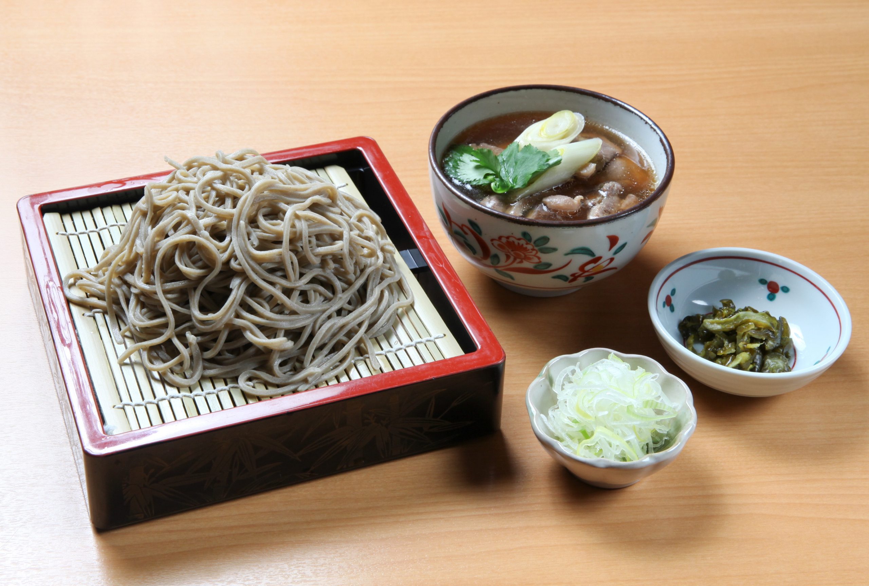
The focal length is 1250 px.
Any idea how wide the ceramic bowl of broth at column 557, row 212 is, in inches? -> 4.8 in
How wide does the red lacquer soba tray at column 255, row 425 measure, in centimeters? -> 20.4 cm
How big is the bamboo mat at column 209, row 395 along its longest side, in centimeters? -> 18.7 cm
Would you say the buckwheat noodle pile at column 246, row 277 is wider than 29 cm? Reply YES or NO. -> NO
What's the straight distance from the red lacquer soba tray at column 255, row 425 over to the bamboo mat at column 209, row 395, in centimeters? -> 4.7 cm
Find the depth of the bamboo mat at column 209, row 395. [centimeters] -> 58.3 cm
